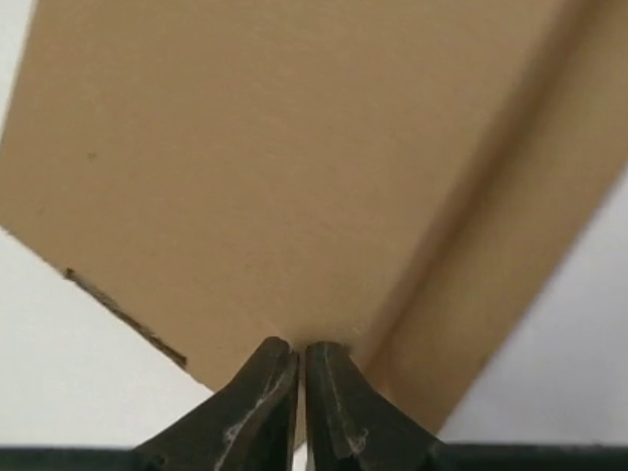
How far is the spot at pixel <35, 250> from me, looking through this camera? Roughly 18.7 cm.
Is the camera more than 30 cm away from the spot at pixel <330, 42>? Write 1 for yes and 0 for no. 0
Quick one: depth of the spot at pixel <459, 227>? It's roughly 14.9 cm from the lens.
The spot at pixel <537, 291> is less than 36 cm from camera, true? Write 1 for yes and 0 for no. 1
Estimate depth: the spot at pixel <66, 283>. The spot at pixel <66, 283> sits about 22.9 cm away.
